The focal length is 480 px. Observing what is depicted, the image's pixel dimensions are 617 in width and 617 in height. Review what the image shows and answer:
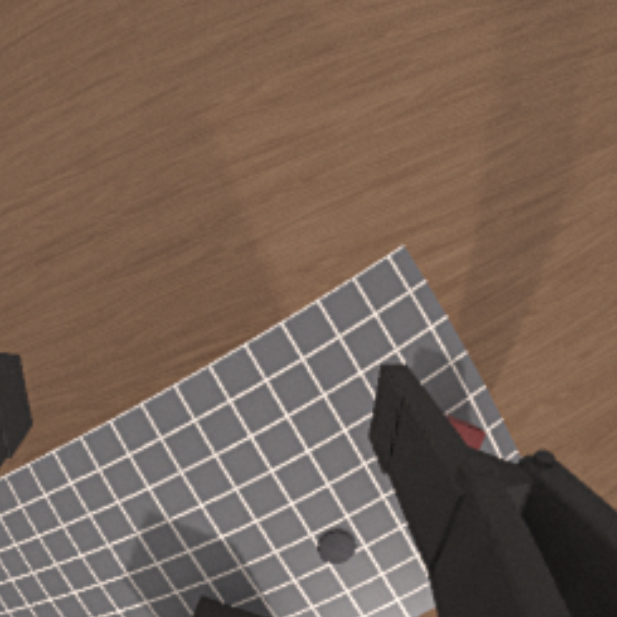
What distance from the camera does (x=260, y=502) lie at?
0.258 meters

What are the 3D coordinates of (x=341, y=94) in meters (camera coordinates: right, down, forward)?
(0.092, -0.501, 1.050)

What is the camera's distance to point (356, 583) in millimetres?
257

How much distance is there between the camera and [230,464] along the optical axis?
0.259 m

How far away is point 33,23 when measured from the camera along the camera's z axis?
1055 millimetres

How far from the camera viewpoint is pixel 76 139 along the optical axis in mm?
1041

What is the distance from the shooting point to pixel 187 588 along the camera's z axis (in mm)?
255

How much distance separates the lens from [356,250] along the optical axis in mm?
1036

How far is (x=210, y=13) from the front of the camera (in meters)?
1.057
